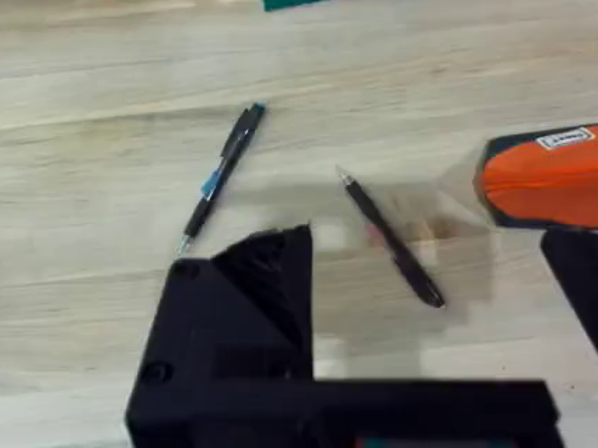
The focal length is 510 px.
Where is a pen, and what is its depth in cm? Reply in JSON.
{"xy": [415, 273], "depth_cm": 42.9}
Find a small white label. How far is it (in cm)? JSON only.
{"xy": [579, 135], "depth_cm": 39.5}
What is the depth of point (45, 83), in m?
0.453
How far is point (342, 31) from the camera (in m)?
0.452
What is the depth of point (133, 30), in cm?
45.5
